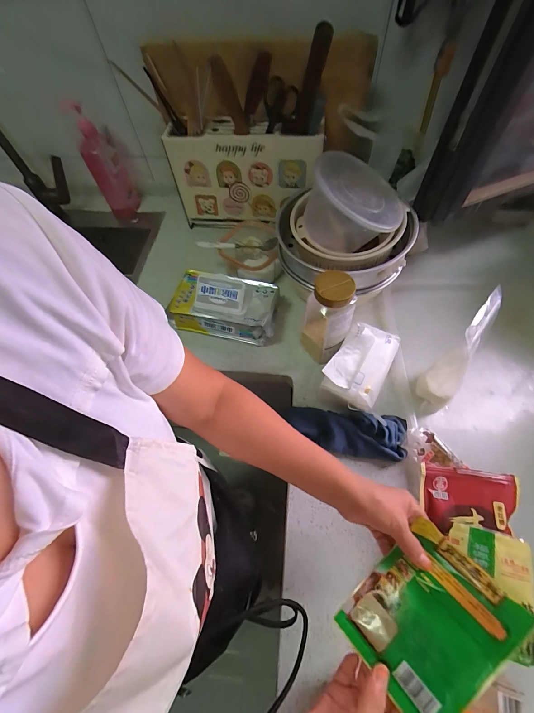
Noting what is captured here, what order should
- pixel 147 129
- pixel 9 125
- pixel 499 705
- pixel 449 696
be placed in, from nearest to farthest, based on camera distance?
pixel 449 696 → pixel 499 705 → pixel 147 129 → pixel 9 125

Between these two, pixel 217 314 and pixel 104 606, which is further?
pixel 217 314

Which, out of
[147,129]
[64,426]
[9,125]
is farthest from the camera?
[9,125]

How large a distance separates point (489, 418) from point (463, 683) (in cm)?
39.2

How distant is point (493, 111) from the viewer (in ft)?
1.486

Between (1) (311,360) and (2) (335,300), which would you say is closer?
(2) (335,300)

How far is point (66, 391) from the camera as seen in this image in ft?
0.608

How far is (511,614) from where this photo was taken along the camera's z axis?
28.9cm

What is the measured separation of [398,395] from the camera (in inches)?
22.71

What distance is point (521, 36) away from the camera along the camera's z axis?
0.387 m

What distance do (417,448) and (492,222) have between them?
651 millimetres

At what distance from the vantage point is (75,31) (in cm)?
64.0

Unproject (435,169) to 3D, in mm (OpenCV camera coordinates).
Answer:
(311, -345, 547)

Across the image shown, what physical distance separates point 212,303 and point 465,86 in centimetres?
53.7

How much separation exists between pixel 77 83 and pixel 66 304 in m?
0.917

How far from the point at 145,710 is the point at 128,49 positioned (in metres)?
0.939

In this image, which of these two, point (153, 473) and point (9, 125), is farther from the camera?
point (9, 125)

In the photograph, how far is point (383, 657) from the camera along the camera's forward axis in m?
0.308

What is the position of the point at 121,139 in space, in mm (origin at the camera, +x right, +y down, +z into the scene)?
(-395, -589, 806)

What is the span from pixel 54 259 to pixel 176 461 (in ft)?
0.569

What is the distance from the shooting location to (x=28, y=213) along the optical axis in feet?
0.579

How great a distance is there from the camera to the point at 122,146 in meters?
0.818

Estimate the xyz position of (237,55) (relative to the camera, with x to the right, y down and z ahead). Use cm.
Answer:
(-5.0, -50.4, 49.6)
